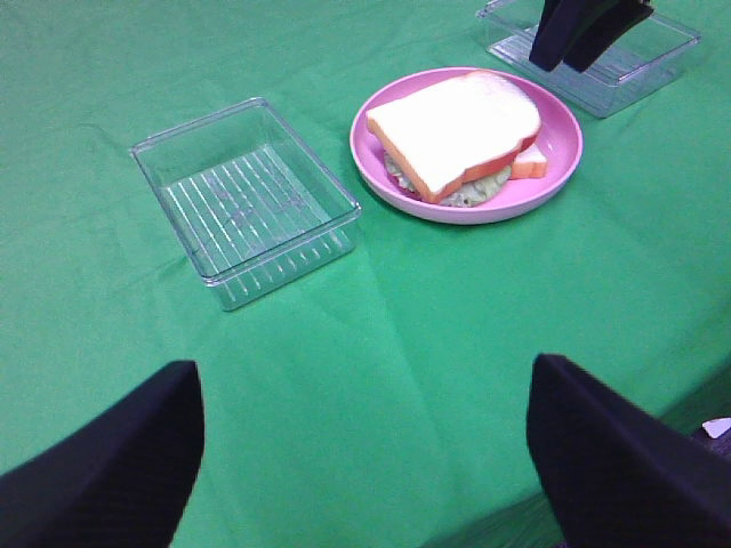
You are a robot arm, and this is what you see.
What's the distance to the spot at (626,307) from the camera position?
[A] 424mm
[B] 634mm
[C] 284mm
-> A
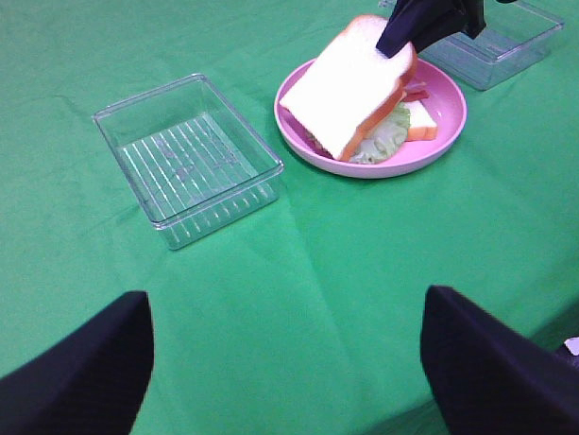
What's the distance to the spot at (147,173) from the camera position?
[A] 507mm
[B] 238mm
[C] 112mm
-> A
